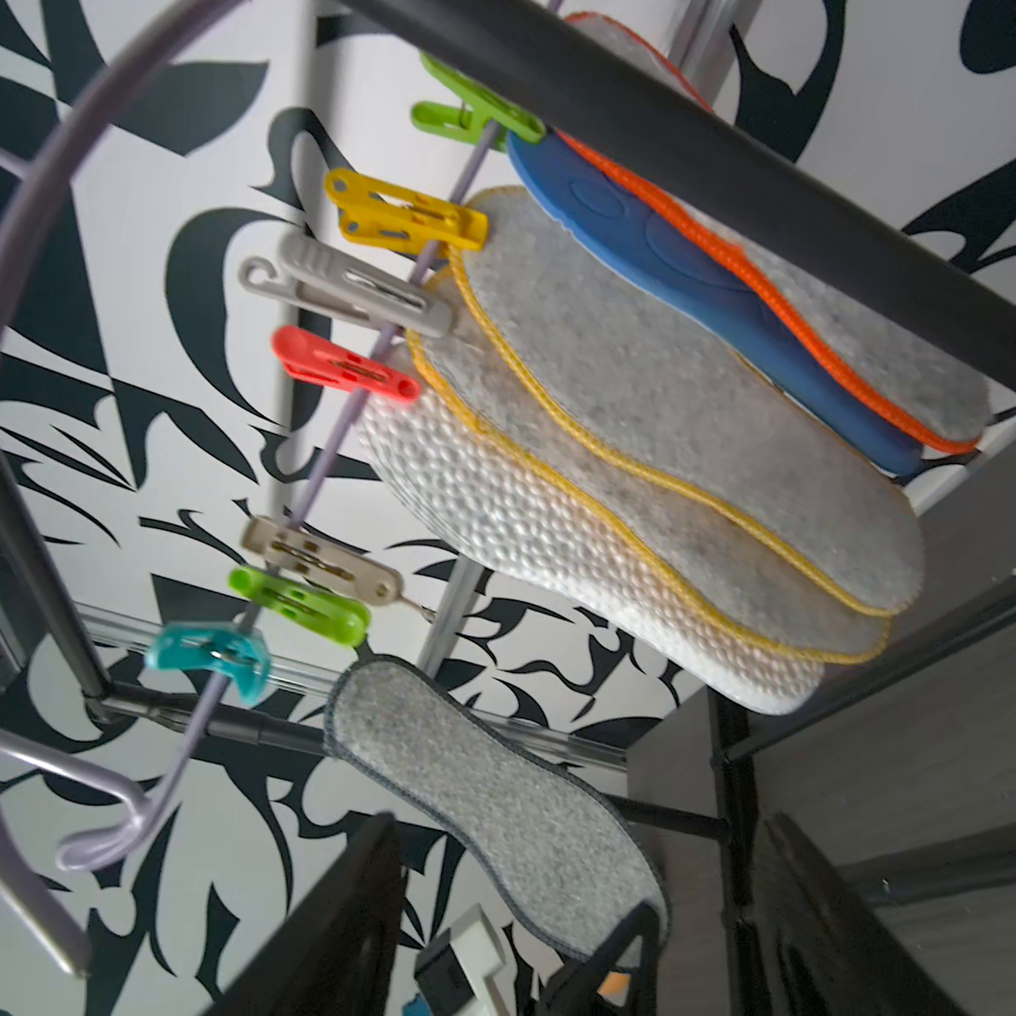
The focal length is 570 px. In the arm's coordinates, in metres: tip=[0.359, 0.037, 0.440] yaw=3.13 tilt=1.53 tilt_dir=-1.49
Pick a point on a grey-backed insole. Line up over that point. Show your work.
Grey-backed insole: pixel (558, 852)
Spot straight below the gripper: right of the image
Offset right in the image ~ -0.247 m
Offset up in the image ~ 0.139 m
Image right, in the arm's axes = (cos(yaw), sin(yaw)) = (cos(3.13), sin(3.13)) = (-1.000, 0.012)
Image up, in the arm's axes = (-sin(yaw), cos(yaw)) = (-0.012, -1.000)
Move = offset right * image right + offset up * image up = -0.247 * (-1.000, 0.012) + 0.139 * (-0.012, -1.000) = (0.245, -0.142) m
New position = tip + move = (0.359, 0.037) + (0.245, -0.142) = (0.604, -0.105) m
Length of the move = sqrt(0.245**2 + (-0.142)**2) = 0.283 m
Lined up before moving (within 0.02 m)? 0.283 >= 0.02, so no
